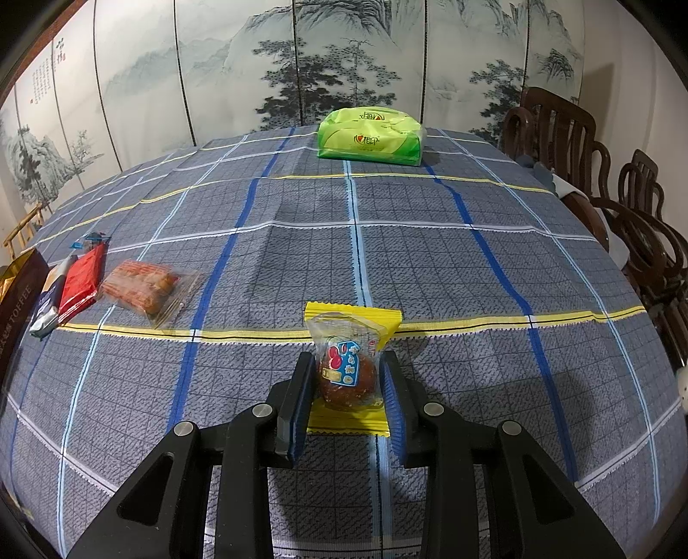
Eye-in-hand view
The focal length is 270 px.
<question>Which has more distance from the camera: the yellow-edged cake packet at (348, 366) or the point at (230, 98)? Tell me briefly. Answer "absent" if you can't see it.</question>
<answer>The point at (230, 98), it's more distant.</answer>
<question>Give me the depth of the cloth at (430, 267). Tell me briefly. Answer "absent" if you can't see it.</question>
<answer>Close to 17.7cm.</answer>
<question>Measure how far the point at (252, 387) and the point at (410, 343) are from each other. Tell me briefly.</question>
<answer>8.6cm or so.</answer>
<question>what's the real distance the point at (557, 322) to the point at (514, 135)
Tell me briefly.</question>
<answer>Roughly 117.0cm in a straight line.</answer>
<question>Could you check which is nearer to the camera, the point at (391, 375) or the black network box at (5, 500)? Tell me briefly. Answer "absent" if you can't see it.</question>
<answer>absent</answer>
